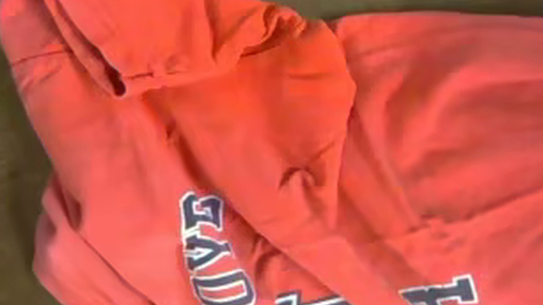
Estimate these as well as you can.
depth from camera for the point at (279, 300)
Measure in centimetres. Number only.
30.5
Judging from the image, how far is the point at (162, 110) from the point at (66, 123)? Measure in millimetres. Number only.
48
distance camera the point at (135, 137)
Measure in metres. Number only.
0.283
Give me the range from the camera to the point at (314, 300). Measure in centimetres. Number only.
30.8
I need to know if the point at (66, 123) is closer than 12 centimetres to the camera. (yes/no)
No.
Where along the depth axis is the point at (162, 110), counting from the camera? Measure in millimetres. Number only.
296
